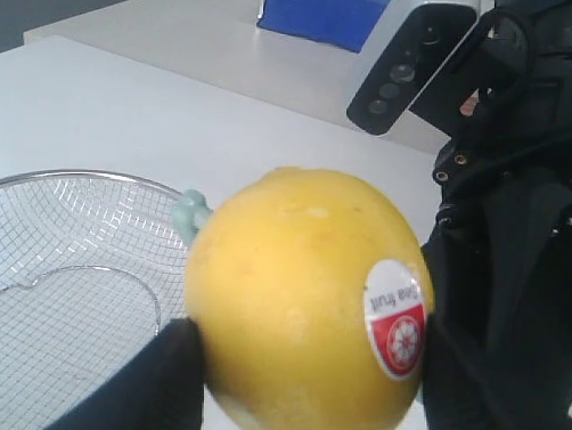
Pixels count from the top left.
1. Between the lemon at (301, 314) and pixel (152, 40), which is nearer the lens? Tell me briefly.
The lemon at (301, 314), I think.
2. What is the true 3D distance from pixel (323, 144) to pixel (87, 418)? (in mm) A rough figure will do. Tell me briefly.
Close to 617mm.
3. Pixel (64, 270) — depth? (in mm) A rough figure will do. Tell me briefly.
Depth: 419mm.
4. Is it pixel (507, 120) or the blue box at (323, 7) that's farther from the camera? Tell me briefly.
The blue box at (323, 7).
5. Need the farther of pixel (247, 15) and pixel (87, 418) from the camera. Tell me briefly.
Pixel (247, 15) is further away.
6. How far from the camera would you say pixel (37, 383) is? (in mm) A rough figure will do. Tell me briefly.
About 345mm from the camera.
